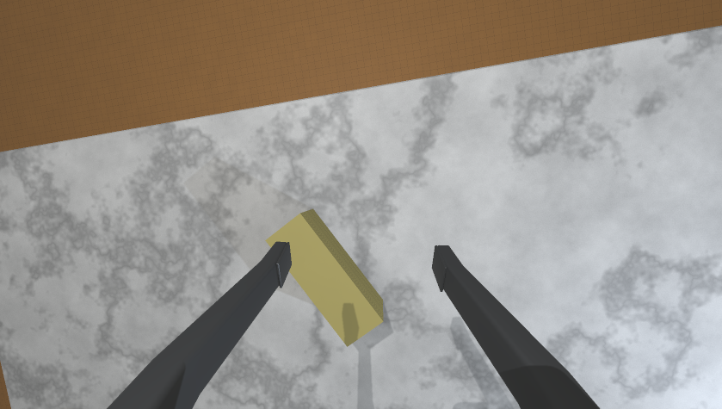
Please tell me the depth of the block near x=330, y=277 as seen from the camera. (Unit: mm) 270 mm
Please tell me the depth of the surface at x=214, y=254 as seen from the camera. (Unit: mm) 333 mm
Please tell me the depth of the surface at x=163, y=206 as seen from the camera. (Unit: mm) 334 mm
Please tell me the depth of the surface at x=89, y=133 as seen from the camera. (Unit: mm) 1159 mm
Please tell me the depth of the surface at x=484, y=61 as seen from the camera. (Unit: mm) 1023 mm
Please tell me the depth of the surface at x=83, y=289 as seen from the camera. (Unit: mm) 350 mm
